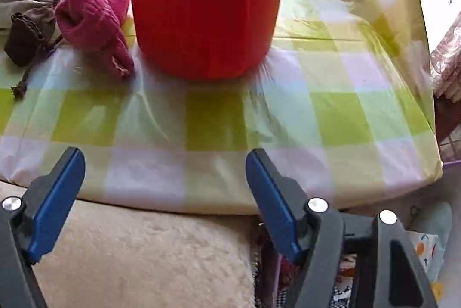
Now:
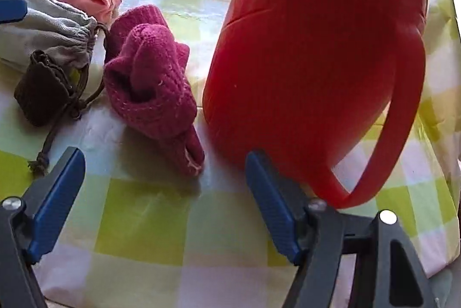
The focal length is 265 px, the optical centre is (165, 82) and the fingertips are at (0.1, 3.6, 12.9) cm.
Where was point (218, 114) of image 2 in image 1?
[142, 33]
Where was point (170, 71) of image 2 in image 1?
[91, 0]
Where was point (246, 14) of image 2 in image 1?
out of view
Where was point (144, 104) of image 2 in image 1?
[77, 26]
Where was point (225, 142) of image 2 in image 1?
[152, 55]
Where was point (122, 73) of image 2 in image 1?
[65, 10]
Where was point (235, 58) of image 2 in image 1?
out of view
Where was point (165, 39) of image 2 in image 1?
out of view
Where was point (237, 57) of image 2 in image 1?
out of view
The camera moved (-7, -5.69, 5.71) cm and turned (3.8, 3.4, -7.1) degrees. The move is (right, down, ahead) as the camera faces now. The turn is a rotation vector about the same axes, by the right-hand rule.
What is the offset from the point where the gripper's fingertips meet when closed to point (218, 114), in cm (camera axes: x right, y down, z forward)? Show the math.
Match in image 1: (142, 33)
Lens distortion: small
With the camera's turn undone = (142, 33) rotated by (-3.8, -3.4, 7.1) degrees = (132, 47)
Parallax in x = 132 - 218 = -86 px
Pixels from centre = 132 - 165 = -33 px
Depth = (focal length * move right - pixels from centre * move ahead) / parallax = (265 * (-7) - (-33) * 5.71) / (-86) = (-1855 - (-188.43)) / (-86) = -1666.57 / (-86) = 19.4 cm
Right of the camera = (x - centre x) * depth / focal length = (218 - 165) * 19.4 / 265 = 3.9 cm
Down from the camera = (y - centre y) * depth / focal length = (114 - 82) * 19.4 / 265 = 2.3 cm
From the fingertips = (right, down, depth) - fingertips = (3.9, 2.3, 19.4) - (0.1, 3.6, 12.9) = (3.8, -1.3, 6.5) cm
Between the fingers? no
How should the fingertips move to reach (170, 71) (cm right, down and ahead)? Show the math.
Match in image 1: (91, 0)
Lens distortion: too large to triangulate
Depth by eye ~ 16.0 cm
Right of the camera = (x - centre x) * depth / focal length = (170 - 165) * 16.0 / 265 = 0.3 cm
Down from the camera = (y - centre y) * depth / focal length = (71 - 82) * 16.0 / 265 = -0.7 cm
From the fingertips = (right, down, depth) - fingertips = (0.3, -0.7, 16.0) - (0.1, 3.6, 12.9) = (0.2, -4.3, 3.1) cm
Between the fingers? no
